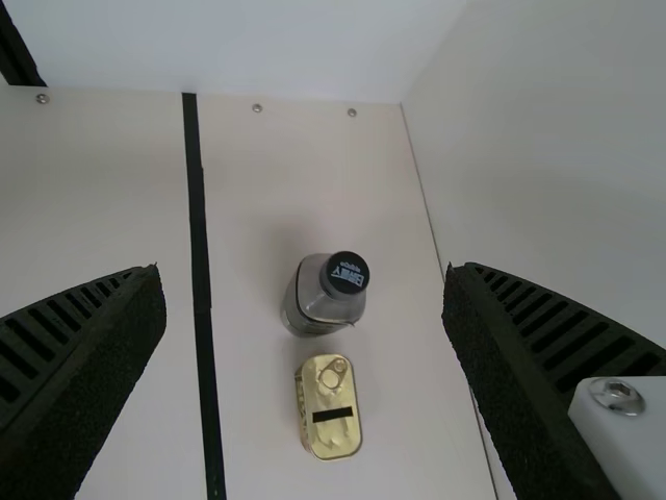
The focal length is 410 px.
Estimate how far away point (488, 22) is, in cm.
45.1
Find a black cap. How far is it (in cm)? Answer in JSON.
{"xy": [348, 271], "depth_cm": 33.8}
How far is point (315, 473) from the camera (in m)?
0.430
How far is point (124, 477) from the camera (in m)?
0.383
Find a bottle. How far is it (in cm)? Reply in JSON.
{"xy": [325, 297], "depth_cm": 35.0}
